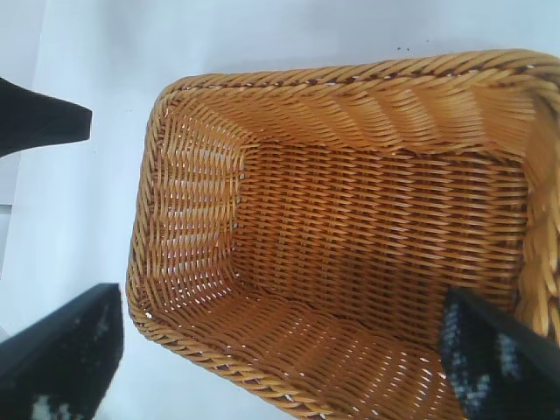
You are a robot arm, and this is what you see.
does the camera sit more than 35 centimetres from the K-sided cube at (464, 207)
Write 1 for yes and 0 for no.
No K-sided cube in view, so I can't say.
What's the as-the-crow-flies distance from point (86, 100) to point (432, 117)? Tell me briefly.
Roughly 44.3 centimetres.
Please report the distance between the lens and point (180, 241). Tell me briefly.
Somewhere near 35.0 centimetres.
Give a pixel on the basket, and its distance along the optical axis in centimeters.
(350, 87), 23.9 centimetres
